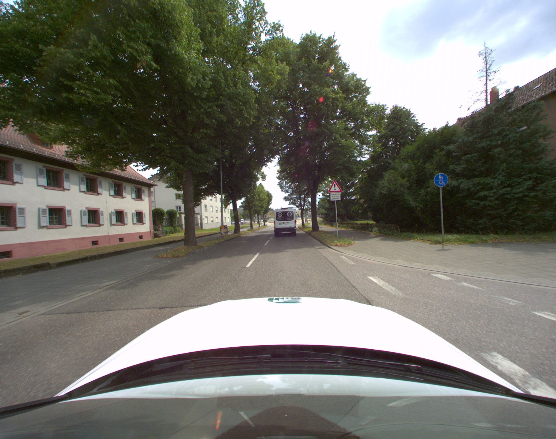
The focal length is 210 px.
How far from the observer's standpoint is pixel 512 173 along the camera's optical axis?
9.77m

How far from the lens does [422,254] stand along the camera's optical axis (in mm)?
7454

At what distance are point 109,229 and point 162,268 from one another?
19.2 m

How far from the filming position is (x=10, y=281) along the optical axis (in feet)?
20.6

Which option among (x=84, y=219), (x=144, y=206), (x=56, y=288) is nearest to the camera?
(x=56, y=288)

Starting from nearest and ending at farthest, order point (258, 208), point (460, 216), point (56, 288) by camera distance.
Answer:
point (56, 288)
point (460, 216)
point (258, 208)

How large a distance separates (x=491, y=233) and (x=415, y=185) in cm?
575

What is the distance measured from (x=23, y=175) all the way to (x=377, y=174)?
2879 centimetres

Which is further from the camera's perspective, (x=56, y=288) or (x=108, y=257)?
(x=108, y=257)

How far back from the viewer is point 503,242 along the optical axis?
27.5 feet

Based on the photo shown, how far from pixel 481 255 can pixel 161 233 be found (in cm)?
3328

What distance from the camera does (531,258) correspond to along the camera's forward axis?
6.02 m

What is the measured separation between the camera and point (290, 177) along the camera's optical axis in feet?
70.9

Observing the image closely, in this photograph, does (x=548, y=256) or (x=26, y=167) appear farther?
(x=26, y=167)

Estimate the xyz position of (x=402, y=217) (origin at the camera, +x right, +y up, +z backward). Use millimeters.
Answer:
(8284, 26, -14279)

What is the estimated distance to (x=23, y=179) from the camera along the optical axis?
14428mm

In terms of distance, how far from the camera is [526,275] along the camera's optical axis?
4.81 metres

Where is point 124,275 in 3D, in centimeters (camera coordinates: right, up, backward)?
(-504, -180, -666)

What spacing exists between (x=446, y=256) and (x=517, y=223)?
18.5 feet

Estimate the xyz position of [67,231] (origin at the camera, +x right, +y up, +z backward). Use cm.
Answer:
(-1768, -111, -1714)

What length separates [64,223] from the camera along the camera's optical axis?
55.7ft

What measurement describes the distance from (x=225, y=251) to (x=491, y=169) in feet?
49.3
